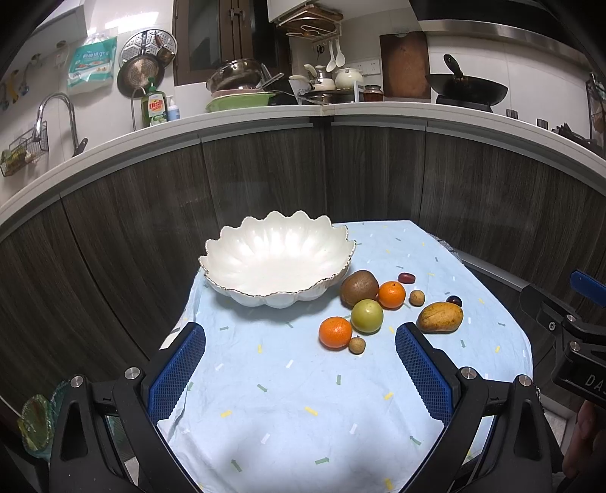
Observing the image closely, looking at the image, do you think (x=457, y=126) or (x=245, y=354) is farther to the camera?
(x=457, y=126)

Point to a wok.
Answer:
(466, 88)

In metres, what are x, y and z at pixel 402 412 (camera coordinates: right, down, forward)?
(0.117, 0.176, 0.206)

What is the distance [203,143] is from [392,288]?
557 millimetres

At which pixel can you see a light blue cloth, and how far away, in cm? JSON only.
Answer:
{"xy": [303, 398], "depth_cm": 24.2}

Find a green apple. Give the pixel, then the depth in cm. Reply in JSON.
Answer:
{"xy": [366, 315], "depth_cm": 30.7}

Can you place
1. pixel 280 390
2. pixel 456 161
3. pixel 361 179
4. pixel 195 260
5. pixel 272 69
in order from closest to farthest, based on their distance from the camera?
pixel 280 390
pixel 456 161
pixel 195 260
pixel 361 179
pixel 272 69

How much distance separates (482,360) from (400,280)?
0.214m

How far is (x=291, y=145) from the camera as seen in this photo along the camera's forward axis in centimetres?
69.9

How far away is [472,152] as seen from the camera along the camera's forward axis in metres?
0.414

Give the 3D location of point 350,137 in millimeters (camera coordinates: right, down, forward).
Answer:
(166, -397, 681)

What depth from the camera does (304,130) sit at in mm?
705

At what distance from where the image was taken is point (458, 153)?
444 millimetres

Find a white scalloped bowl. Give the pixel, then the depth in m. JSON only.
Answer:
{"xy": [276, 258], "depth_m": 0.502}

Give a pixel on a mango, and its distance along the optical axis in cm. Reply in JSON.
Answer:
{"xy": [440, 316], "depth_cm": 28.7}

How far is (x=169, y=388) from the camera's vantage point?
0.223 feet

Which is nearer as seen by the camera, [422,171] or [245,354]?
[245,354]

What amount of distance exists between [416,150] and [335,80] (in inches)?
33.18

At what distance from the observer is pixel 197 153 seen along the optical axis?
52.1 centimetres

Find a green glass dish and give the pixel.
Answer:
(36,421)

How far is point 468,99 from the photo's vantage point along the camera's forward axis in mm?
472

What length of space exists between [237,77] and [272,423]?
1.116 meters

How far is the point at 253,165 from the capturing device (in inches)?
25.37
